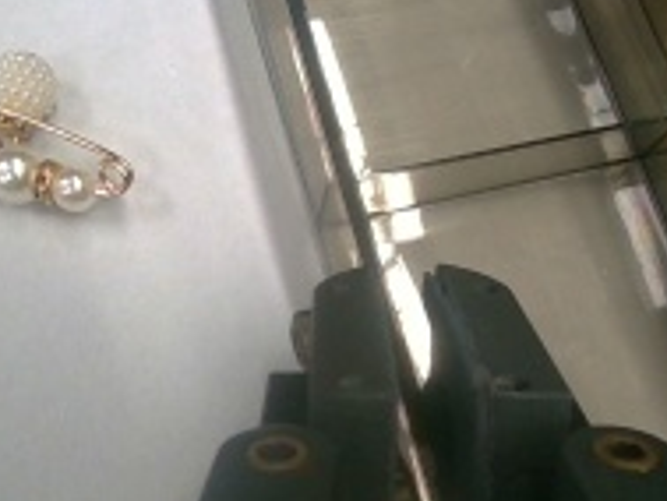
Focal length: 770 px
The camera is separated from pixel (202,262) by 134mm.
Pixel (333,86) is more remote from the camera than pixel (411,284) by 25mm.
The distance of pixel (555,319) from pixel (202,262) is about 65mm.
